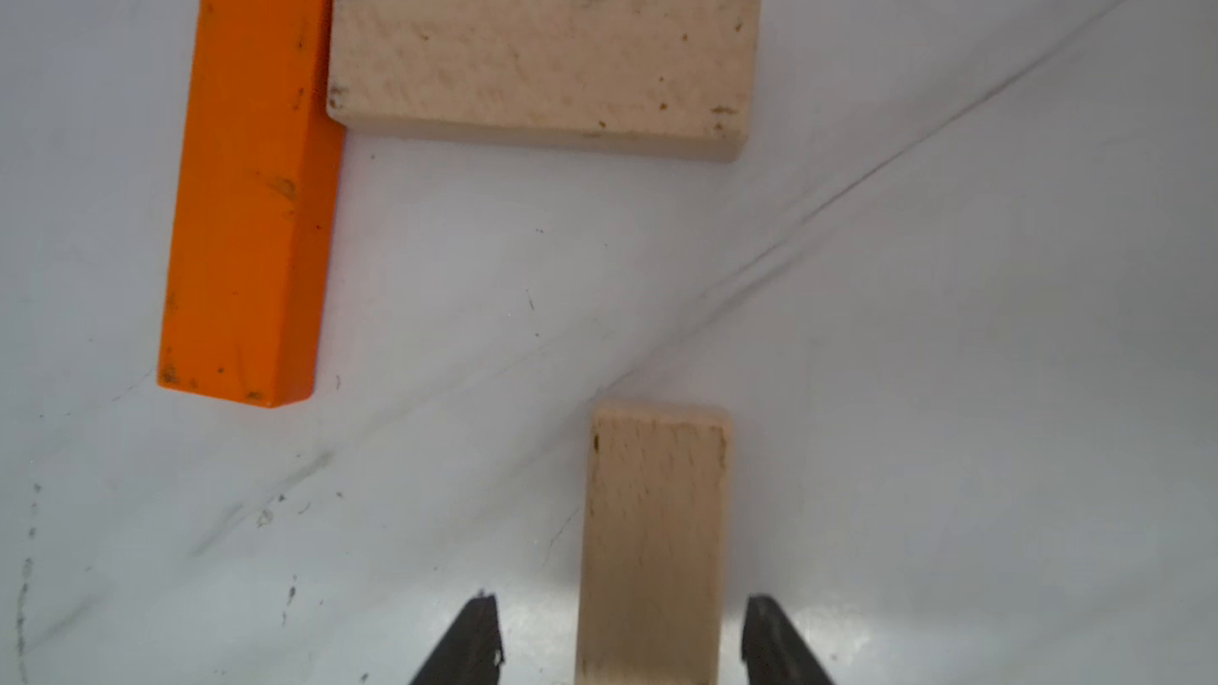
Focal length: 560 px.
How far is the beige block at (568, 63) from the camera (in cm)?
11.8
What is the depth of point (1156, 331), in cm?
11.7
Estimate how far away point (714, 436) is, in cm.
11.5
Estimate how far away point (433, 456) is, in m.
0.134
